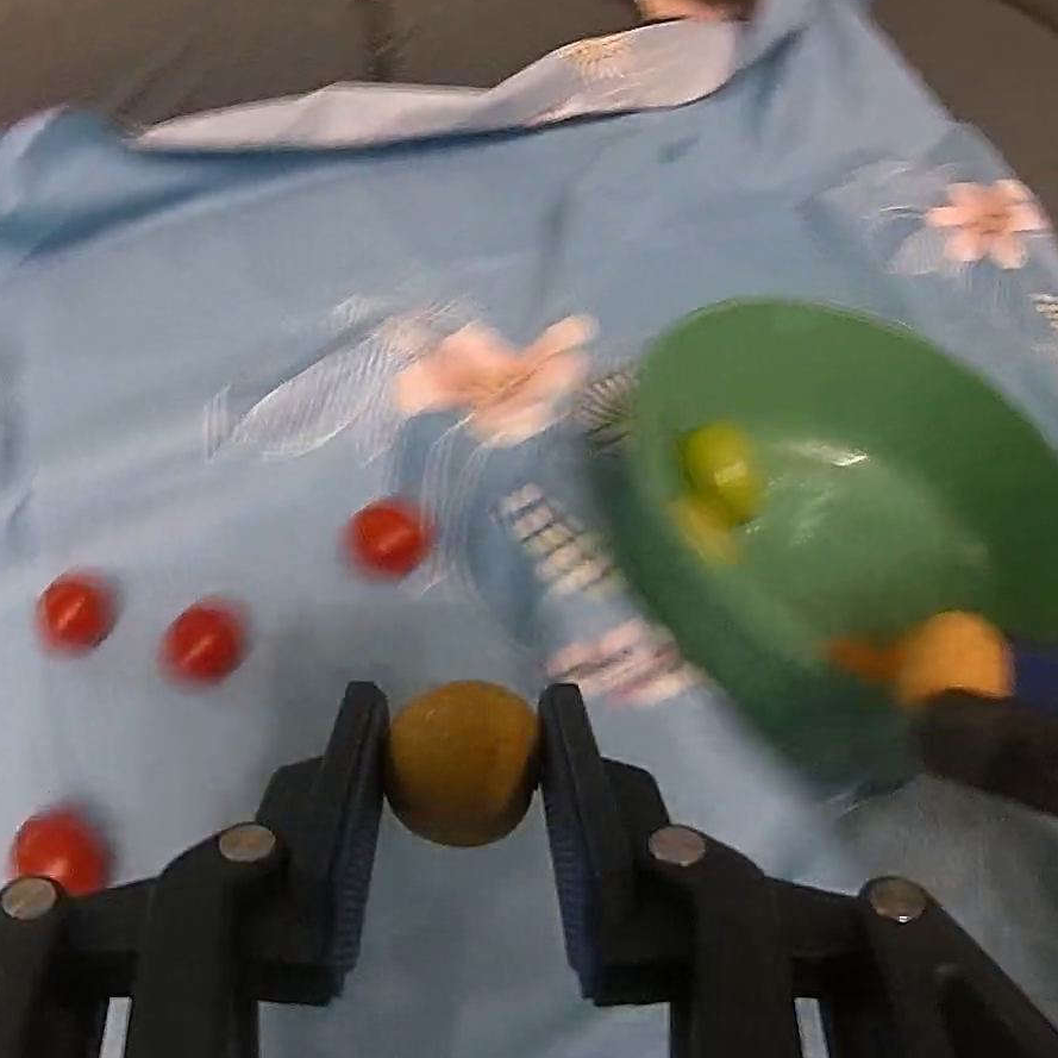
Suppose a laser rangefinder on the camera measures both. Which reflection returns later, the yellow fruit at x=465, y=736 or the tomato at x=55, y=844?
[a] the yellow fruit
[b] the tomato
b
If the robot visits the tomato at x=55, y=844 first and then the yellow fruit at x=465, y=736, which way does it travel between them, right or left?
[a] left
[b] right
b
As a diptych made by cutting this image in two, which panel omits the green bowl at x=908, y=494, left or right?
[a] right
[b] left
b
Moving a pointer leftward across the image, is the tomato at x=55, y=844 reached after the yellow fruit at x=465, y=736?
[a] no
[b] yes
b
